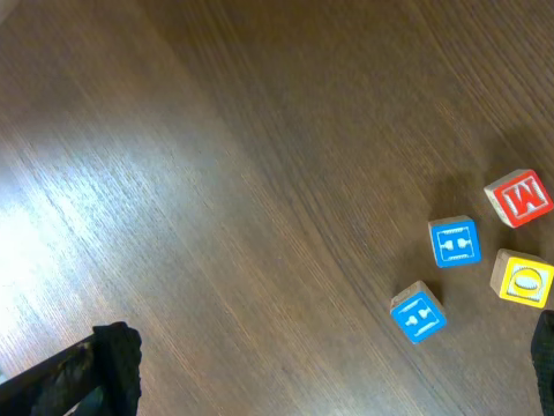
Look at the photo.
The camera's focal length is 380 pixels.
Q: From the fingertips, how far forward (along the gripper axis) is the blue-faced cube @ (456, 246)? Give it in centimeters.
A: 15.4 centimeters or so.
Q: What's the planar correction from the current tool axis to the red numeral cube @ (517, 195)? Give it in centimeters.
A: Move the gripper 13.0 centimeters right and 3.1 centimeters down.
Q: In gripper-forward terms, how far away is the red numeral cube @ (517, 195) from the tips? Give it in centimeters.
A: I'd say 15.9 centimeters.
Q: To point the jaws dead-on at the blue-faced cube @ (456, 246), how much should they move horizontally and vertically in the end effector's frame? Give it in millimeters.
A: The sideways and vertical offset from the gripper's axis to the blue-faced cube @ (456, 246) is 92 millimeters right and 67 millimeters down.
